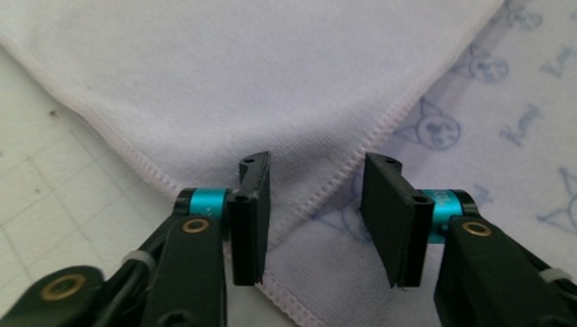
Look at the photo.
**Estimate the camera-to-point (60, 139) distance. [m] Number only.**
0.134

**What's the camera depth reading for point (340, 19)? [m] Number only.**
0.170

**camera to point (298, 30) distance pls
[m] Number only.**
0.165

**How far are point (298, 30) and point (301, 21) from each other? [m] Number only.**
0.009

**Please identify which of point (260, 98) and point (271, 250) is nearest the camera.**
point (271, 250)

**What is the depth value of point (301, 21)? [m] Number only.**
0.169

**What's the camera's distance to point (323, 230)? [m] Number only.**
0.099

